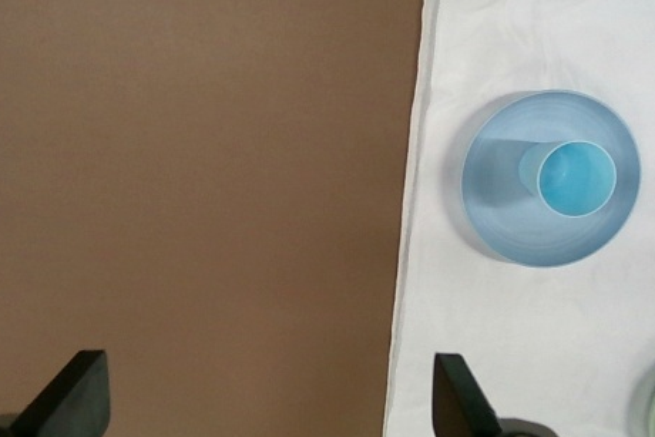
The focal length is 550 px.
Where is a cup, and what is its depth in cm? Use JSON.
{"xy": [571, 174], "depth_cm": 58.6}
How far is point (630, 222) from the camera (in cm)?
63.0
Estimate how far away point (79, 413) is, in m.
0.132
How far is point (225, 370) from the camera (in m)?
0.667
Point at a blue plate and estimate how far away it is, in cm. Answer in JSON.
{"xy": [510, 219], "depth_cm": 62.5}
